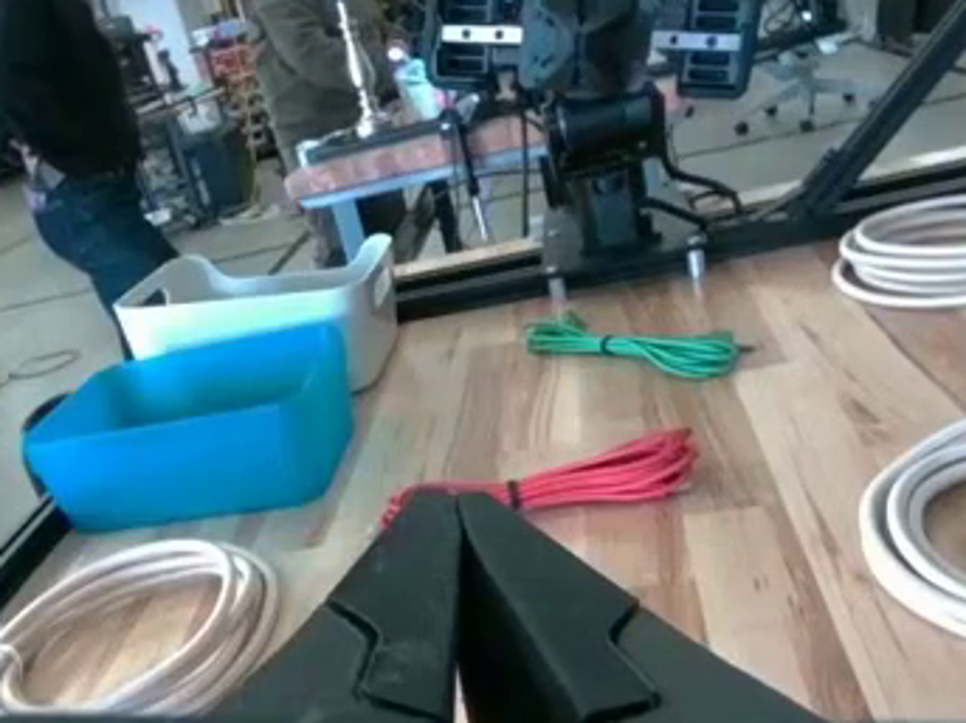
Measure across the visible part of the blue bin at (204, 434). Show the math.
Actual size ≈ 19.3 cm
Edge pixels: (33, 463), (349, 406)
Size in pixels = √((349 - 33)² + (463 - 406)²) = 321 px
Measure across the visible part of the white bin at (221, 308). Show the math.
Actual size ≈ 20.2 cm
Edge pixels: (128, 339), (393, 309)
Size in pixels = √((393 - 128)² + (339 - 309)²) = 267 px
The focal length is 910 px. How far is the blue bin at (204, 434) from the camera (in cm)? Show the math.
Depth = focal length × actual size / size in pixels = 910 × 19.3 / 321 = 54.7 cm
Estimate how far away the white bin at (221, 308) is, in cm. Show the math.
Depth = focal length × actual size / size in pixels = 910 × 20.2 / 267 = 68.8 cm
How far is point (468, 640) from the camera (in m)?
0.090
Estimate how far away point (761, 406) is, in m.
0.492
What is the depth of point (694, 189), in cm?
77.7
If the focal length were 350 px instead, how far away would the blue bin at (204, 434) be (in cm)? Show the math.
Depth = focal length × actual size / size in pixels = 350 × 19.3 / 321 = 21.0 cm
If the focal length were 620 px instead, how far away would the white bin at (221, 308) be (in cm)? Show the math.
Depth = focal length × actual size / size in pixels = 620 × 20.2 / 267 = 46.9 cm
